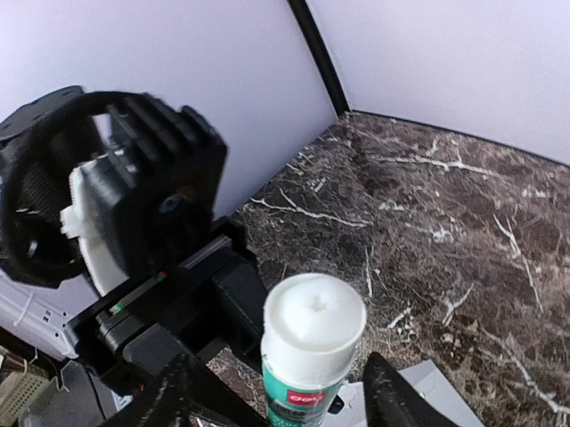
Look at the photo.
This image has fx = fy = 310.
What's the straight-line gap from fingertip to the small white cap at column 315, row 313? 1.9 inches.
